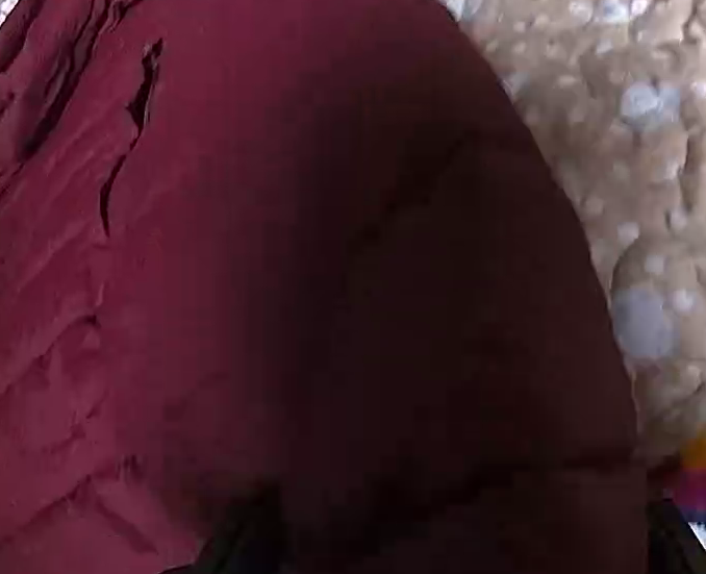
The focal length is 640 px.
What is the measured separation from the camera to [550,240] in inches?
4.77

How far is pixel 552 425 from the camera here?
0.100m

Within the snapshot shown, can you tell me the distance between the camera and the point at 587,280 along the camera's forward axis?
0.381ft

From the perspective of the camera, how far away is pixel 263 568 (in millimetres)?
105

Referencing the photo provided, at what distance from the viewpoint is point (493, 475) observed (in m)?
0.101

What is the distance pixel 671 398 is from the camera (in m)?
0.108

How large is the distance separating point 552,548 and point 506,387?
0.029m

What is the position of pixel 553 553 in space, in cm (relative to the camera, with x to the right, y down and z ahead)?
(3.0, 4.1, 8.9)

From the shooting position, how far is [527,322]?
0.111m

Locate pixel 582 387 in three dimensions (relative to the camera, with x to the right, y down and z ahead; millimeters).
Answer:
(39, 17, 104)

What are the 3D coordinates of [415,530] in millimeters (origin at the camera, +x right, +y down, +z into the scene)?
(10, 43, 107)

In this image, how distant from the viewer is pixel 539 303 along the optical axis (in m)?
0.113

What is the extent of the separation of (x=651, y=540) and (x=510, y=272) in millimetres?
55

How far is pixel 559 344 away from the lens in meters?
0.108
